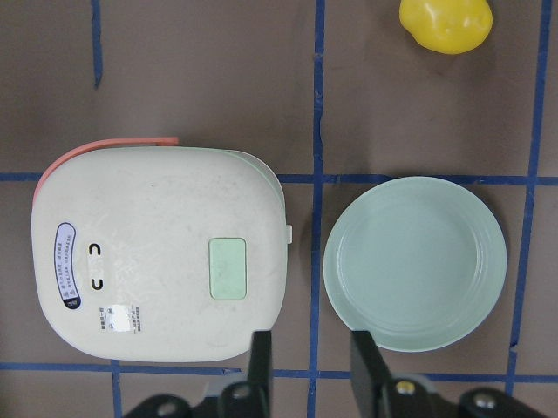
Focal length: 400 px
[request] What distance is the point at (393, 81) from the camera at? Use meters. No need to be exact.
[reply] 0.43 meters
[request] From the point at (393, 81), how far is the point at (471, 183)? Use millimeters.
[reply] 142 millimeters
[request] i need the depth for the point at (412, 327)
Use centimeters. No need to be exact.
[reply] 47 centimeters
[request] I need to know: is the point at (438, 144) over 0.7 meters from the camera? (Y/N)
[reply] N
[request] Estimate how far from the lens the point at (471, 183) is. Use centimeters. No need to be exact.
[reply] 45 centimeters
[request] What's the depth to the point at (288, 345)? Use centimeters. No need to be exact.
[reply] 48 centimeters
